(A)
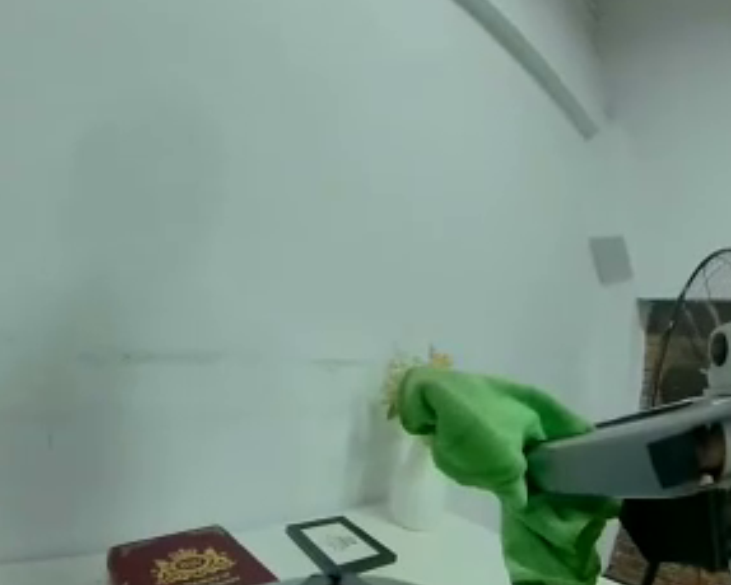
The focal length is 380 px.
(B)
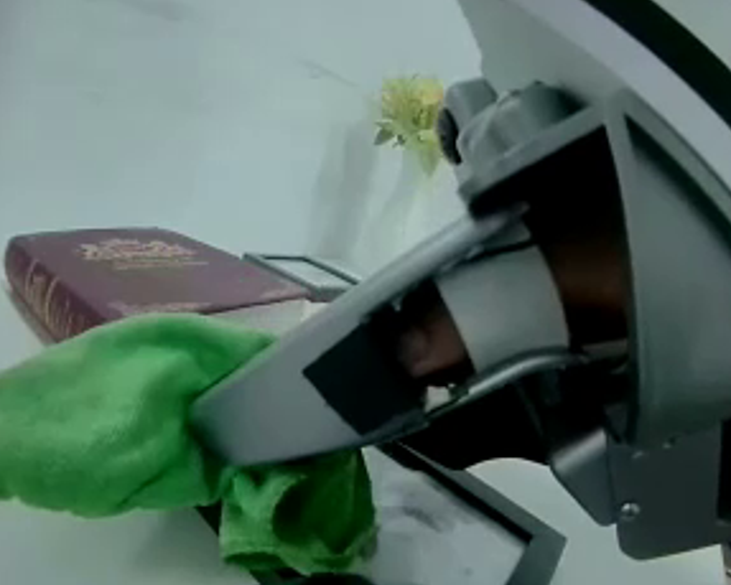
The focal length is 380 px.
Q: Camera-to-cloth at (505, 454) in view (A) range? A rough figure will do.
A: 143 mm
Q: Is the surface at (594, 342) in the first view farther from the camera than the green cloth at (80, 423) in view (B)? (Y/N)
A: Y
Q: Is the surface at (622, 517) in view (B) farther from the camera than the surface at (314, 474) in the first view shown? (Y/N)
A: N
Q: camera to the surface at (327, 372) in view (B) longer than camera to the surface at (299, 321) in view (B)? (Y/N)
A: N
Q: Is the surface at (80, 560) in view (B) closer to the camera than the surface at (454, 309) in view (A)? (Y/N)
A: Y
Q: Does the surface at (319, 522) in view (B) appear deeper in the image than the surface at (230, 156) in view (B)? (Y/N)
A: N
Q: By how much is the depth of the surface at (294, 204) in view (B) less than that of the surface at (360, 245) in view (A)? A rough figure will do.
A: 140 mm
